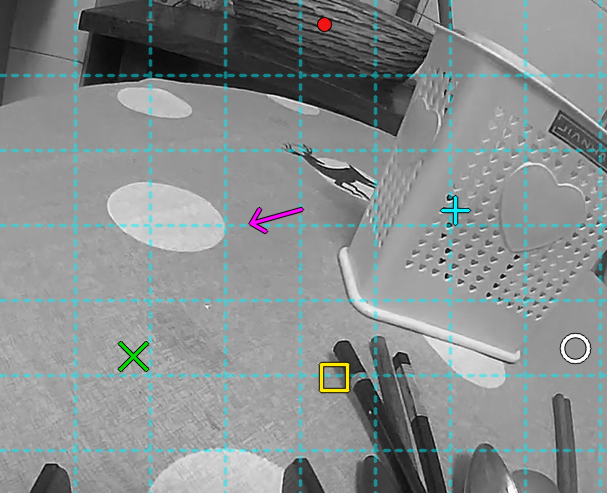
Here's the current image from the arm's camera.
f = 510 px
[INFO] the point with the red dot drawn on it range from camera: 768 millimeters
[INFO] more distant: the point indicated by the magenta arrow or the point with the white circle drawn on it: the point with the white circle drawn on it
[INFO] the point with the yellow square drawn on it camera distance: 225 millimeters
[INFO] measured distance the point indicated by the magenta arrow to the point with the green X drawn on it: 140 millimeters
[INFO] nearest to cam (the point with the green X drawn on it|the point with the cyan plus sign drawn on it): the point with the green X drawn on it
